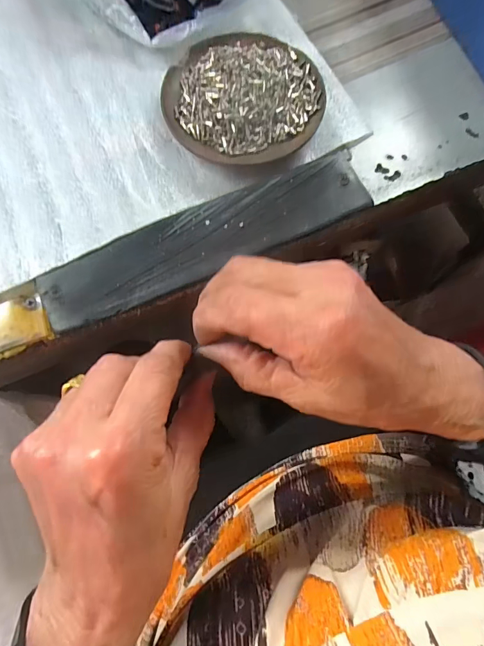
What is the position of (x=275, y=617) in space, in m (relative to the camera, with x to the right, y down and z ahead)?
(0.017, 0.145, 0.187)

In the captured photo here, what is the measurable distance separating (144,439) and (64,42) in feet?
1.061

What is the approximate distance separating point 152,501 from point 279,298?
92 millimetres

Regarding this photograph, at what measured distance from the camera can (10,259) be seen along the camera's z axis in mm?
248

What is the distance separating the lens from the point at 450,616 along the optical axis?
0.504 feet

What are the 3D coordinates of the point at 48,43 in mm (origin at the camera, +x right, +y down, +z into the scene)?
(-152, -219, 297)

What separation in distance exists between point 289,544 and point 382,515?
0.061m

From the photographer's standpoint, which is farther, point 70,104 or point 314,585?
point 70,104

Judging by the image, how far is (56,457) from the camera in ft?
0.439

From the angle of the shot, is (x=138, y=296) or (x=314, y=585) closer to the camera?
(x=314, y=585)

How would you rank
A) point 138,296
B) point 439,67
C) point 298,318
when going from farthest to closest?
1. point 439,67
2. point 138,296
3. point 298,318

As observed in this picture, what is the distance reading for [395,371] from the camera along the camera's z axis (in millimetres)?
154

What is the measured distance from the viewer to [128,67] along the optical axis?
295 millimetres

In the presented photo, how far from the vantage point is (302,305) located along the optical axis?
0.144m

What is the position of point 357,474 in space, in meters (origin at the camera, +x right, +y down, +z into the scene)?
(0.090, 0.118, 0.296)

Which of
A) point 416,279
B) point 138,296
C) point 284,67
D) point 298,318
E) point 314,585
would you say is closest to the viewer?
point 298,318

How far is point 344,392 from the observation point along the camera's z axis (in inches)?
6.10

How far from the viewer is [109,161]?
0.278m

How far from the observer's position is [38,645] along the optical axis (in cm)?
15.3

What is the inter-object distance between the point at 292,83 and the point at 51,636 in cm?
33.9

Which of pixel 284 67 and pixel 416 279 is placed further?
pixel 416 279

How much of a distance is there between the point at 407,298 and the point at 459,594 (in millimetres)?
866

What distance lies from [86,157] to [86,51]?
92 mm
